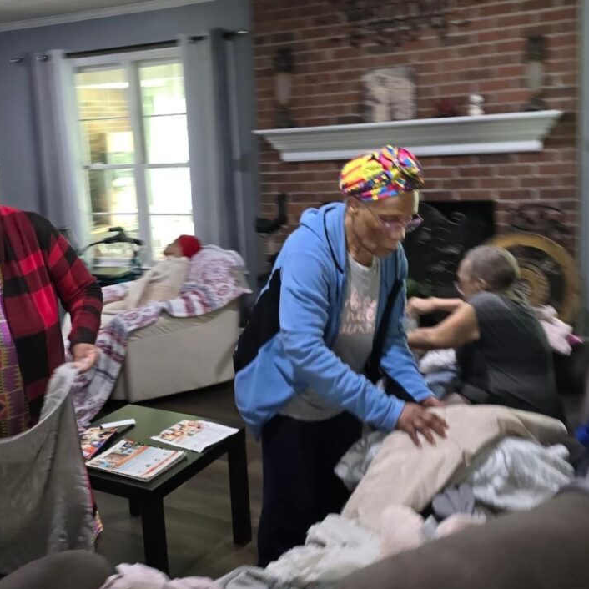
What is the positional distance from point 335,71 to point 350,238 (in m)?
2.90

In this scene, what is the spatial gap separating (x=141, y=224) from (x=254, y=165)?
3.70 ft

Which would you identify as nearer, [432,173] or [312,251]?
[312,251]

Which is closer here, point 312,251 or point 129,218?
point 312,251

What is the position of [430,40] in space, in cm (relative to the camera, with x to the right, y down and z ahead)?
(77, -144, 402)

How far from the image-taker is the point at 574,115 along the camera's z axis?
3790 mm

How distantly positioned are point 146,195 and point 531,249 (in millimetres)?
2839

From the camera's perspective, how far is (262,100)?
4558 mm

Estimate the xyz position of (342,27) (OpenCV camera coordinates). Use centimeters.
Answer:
(29, -160, 422)

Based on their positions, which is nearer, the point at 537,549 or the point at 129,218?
the point at 537,549

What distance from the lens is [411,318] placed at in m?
2.97

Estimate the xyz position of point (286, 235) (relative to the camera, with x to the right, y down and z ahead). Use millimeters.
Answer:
(-54, -387, 4664)

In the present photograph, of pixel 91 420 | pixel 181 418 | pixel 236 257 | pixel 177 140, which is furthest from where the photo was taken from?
pixel 177 140

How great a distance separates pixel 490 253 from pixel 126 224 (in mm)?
3790

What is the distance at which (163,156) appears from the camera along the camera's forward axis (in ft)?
17.2

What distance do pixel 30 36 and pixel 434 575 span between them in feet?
18.1

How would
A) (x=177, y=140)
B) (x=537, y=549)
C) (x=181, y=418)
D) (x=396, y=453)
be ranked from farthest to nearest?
1. (x=177, y=140)
2. (x=181, y=418)
3. (x=396, y=453)
4. (x=537, y=549)

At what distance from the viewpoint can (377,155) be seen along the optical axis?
158cm

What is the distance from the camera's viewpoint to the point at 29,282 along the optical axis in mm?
1791

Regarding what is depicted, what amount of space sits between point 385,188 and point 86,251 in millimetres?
4337

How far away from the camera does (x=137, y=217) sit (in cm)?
542

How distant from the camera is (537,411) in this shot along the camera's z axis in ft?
7.09

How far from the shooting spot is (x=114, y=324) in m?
3.72
